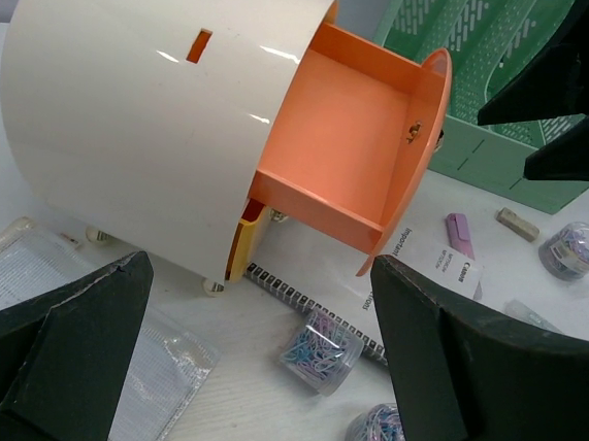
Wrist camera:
**Estimate depth: the spot at pixel 237,75. (in cm) Round it.**
Roughly 22 cm.

**Estimate depth: the drawer box at 148,110. (in cm) Round it.**
Roughly 22 cm.

**Estimate depth: the spot at pixel 47,138. (in cm) Round it.**
Roughly 24 cm.

**Estimate depth: the spot at pixel 471,26. (in cm) Round it.**
Roughly 67 cm.

**Estimate depth: the spot at pixel 248,197. (in cm) Round it.**
Roughly 24 cm.

**Estimate depth: the spot at pixel 75,176. (in cm) Round it.**
Roughly 26 cm.

**Camera-to-spot at pixel 298,309 range (cm)? Round it.**
Roughly 40 cm.

**Based on this photo, what's the distance between the spot at pixel 248,197 and the drawer box at 148,110 (cm)? Round it.**
Roughly 7 cm.

